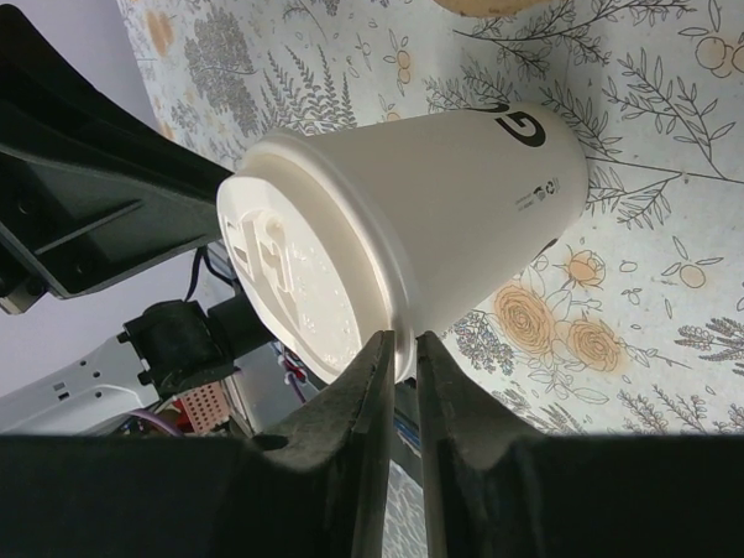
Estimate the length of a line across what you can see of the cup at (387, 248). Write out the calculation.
Actual size ≈ 12.4 cm
Edge pixels: (235, 266), (565, 229)
Size in pixels = √((565 - 235)² + (266 - 229)²) = 332 px
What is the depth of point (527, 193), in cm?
18.2
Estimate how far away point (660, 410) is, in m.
0.231
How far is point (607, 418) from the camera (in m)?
0.259
